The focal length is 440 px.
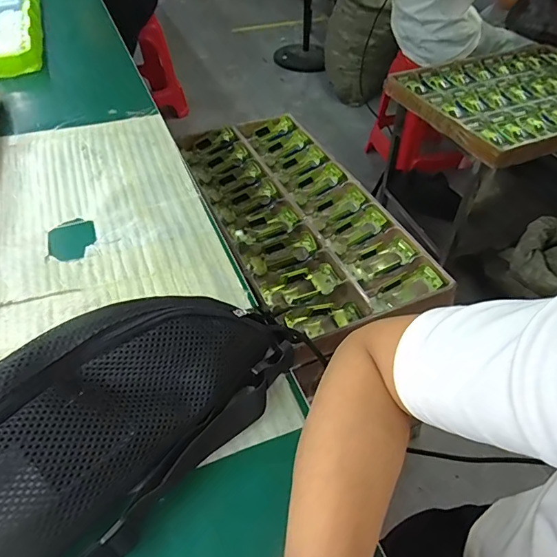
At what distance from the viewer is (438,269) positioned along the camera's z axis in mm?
722

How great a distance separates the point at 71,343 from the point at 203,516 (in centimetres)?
14.4

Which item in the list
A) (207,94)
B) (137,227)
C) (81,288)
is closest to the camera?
(81,288)

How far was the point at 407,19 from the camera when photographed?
1418 millimetres

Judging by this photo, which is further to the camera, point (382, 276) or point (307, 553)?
point (382, 276)

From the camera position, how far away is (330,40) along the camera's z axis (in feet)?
7.226

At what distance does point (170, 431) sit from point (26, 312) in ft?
0.671

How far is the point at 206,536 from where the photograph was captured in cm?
28.5

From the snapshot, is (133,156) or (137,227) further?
(133,156)

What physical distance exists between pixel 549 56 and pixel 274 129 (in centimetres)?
92.3

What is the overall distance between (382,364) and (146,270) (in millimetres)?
260

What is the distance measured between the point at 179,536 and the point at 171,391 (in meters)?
0.092

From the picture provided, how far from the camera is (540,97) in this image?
1.177 m

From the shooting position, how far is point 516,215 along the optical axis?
1.445 m

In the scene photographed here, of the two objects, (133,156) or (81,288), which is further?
(133,156)

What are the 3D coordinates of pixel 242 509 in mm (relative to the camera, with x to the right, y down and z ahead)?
(-25, 159, 300)

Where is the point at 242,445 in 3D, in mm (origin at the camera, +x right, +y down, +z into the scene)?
(-27, 125, 327)

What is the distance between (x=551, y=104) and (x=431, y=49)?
480 millimetres

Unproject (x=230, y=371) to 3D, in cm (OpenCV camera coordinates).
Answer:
(-3.6, 7.0, 32.9)

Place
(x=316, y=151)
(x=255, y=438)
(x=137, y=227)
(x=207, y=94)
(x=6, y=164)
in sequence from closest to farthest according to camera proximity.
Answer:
(x=255, y=438)
(x=137, y=227)
(x=6, y=164)
(x=316, y=151)
(x=207, y=94)

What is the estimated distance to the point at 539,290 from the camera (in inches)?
46.28

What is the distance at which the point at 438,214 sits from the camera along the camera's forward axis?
4.636 feet

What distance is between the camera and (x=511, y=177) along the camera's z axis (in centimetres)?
148.7
